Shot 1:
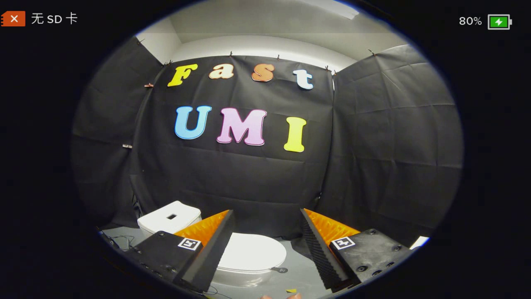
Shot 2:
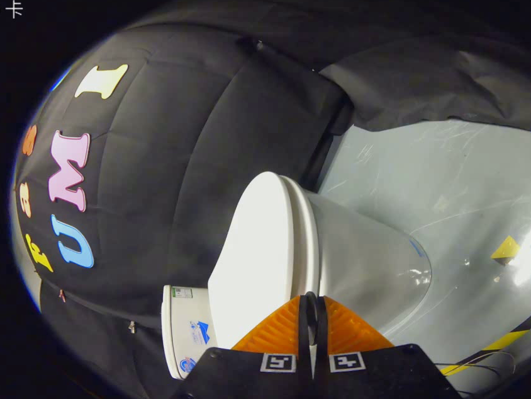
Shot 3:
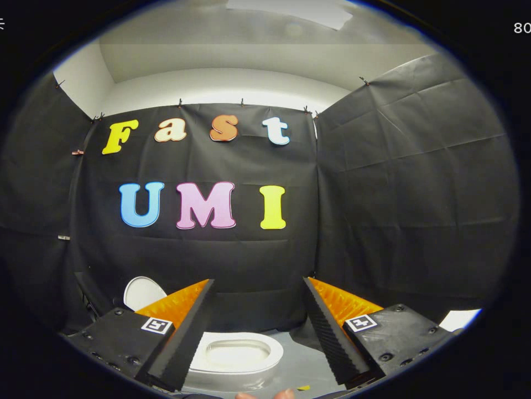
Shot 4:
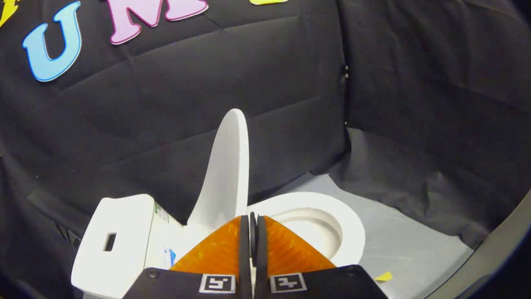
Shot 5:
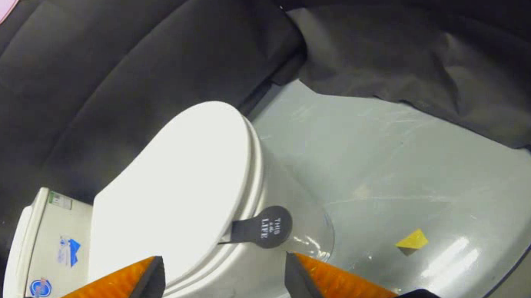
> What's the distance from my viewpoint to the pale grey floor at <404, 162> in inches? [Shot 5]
24.1 inches.
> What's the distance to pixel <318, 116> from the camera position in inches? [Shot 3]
50.2 inches.
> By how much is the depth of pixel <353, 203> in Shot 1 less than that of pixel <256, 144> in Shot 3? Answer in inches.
19.2 inches.
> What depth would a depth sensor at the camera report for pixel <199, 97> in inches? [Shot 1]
37.3 inches.
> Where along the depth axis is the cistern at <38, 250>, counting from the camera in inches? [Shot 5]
11.8 inches.
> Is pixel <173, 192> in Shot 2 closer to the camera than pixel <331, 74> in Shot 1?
Yes.
